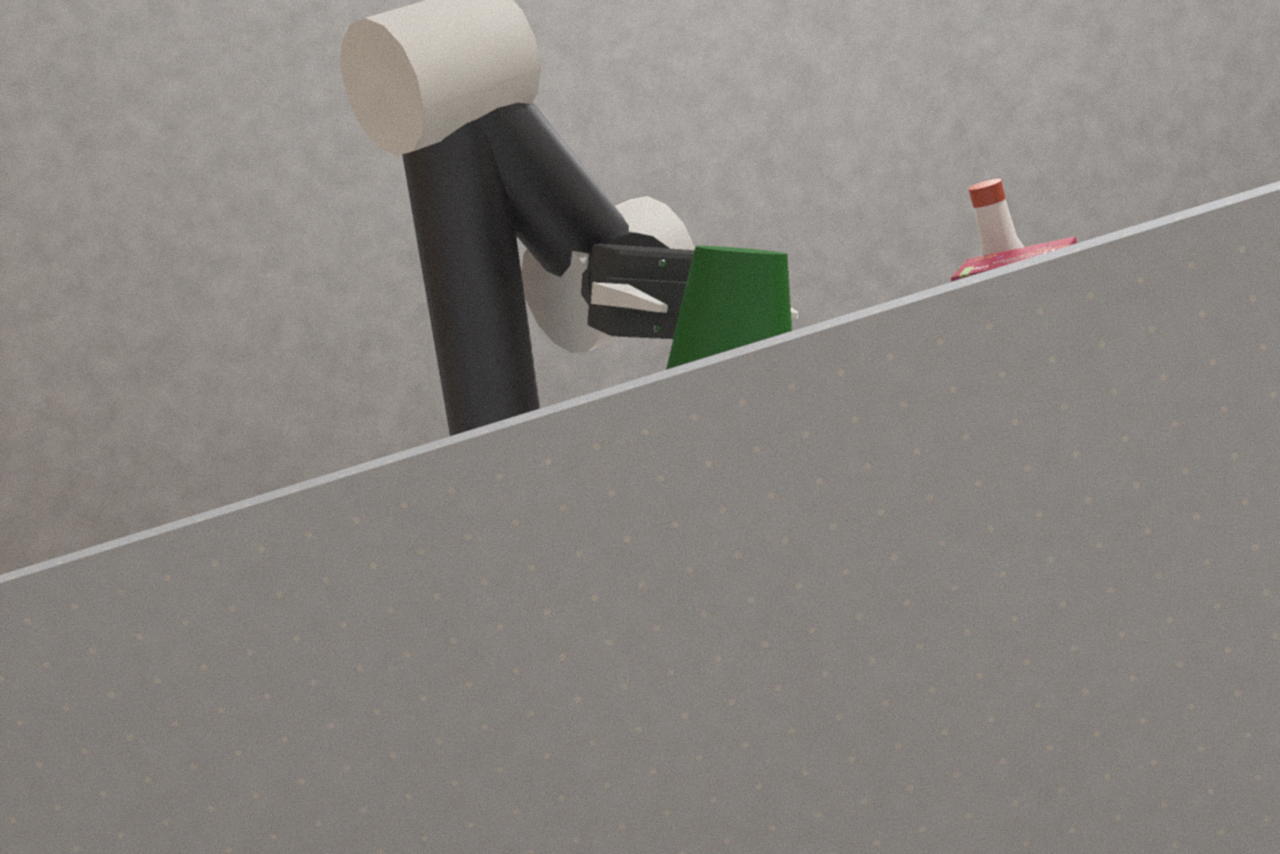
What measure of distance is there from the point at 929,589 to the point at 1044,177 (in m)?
3.760

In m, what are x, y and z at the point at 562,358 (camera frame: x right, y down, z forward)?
(-0.210, -0.186, 4.386)

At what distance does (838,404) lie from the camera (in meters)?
0.899

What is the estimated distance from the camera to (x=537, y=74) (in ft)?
3.719

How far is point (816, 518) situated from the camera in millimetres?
915

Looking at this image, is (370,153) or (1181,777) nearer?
(1181,777)

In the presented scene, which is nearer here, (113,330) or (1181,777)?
(1181,777)

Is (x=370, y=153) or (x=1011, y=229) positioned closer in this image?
(x=1011, y=229)

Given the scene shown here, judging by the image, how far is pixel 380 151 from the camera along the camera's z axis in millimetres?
4203

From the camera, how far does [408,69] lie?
3.506 feet

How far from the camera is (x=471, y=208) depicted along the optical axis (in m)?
1.144

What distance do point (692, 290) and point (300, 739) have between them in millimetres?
353

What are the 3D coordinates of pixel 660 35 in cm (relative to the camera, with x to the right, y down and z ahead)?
(5.4, -102.9, 424.6)

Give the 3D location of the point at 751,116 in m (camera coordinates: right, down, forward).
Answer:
(0.298, -0.831, 4.324)

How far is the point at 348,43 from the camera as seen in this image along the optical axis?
1110mm

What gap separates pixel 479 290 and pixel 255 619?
0.341 m

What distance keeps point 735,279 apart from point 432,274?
30.0 cm

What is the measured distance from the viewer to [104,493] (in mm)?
4282

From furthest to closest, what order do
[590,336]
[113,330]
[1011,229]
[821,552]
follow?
[113,330] > [1011,229] > [590,336] > [821,552]

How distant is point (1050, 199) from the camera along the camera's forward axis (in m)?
4.493

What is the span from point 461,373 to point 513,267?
8.9 cm

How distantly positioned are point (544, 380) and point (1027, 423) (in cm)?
352.3

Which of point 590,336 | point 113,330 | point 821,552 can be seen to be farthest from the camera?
point 113,330
